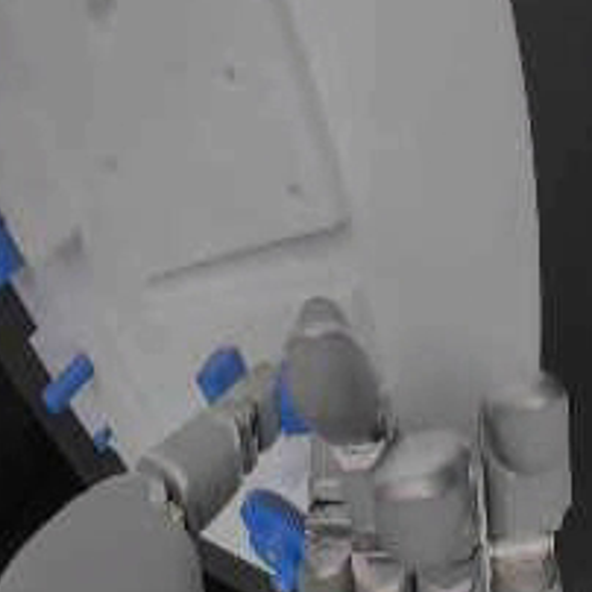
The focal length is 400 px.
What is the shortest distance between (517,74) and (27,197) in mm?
206

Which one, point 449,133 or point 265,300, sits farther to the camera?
point 265,300

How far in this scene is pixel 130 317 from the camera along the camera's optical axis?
0.208 m

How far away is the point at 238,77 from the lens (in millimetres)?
103

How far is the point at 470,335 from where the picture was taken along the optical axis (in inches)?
4.28

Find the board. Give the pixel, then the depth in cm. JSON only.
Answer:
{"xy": [224, 65], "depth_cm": 10.3}

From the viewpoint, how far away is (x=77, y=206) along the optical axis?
0.186 metres

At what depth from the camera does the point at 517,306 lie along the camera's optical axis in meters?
0.098

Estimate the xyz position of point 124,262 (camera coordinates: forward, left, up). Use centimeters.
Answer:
(18.4, 8.1, 1.6)

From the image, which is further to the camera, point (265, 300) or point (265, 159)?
point (265, 300)

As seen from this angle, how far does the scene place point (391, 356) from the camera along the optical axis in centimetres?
12.7

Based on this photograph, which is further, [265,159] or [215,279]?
[215,279]

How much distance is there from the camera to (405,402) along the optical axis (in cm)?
13.1

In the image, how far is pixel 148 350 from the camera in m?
0.212

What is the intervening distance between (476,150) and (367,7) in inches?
1.42

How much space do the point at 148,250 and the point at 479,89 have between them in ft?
0.432

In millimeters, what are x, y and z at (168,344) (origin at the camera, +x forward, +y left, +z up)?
(197, 65, -18)

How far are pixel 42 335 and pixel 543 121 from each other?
364mm
